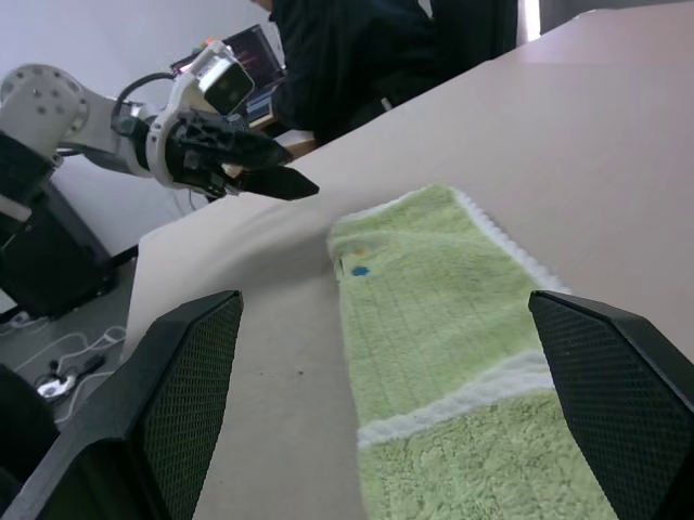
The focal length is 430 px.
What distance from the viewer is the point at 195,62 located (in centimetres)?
38.4

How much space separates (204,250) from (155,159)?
13.4 centimetres

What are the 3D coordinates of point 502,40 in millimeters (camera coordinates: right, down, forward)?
(313, -423, 809)

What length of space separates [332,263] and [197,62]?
0.735ft

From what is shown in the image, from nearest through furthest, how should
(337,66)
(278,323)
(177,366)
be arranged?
(177,366)
(278,323)
(337,66)

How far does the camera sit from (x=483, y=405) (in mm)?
191

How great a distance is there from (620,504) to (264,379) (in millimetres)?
218

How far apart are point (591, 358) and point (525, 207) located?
0.859 feet

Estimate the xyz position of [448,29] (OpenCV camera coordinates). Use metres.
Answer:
(0.231, -0.490, 0.895)

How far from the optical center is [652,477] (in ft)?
0.20

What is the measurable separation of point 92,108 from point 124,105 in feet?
0.09

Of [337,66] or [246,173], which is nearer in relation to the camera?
[246,173]

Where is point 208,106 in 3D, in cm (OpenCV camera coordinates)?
(-11.7, -13.7, 37.8)

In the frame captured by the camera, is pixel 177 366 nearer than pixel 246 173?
Yes

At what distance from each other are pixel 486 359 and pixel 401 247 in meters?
0.12

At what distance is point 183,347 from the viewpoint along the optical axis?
0.07 metres

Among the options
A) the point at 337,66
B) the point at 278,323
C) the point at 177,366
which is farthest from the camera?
the point at 337,66

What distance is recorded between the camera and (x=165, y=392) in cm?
6.2

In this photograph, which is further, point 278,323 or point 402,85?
point 402,85

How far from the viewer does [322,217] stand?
422 millimetres

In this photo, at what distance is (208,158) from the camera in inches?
13.34

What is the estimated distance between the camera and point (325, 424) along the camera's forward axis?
8.69 inches

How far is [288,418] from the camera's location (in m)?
0.23
